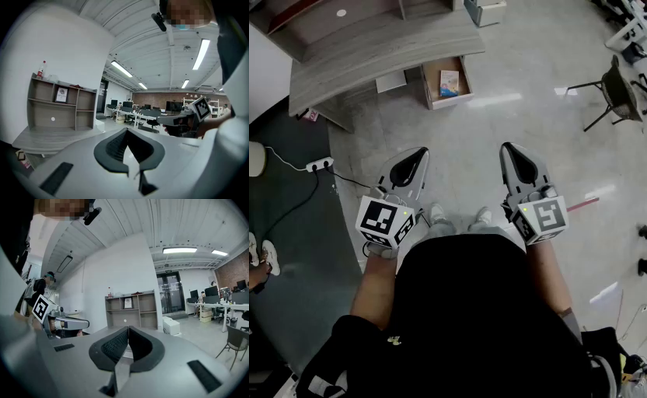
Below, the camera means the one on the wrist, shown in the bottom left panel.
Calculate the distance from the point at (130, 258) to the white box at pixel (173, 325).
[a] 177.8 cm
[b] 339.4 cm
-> a
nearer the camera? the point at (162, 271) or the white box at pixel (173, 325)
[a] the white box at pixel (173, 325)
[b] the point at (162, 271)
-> a
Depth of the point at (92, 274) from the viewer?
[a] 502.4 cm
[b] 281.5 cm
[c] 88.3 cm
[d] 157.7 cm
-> d
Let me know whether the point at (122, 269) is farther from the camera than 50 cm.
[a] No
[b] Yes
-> b
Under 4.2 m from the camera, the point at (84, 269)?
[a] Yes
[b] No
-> a
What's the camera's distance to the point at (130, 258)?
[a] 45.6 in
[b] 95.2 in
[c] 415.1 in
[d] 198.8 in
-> a
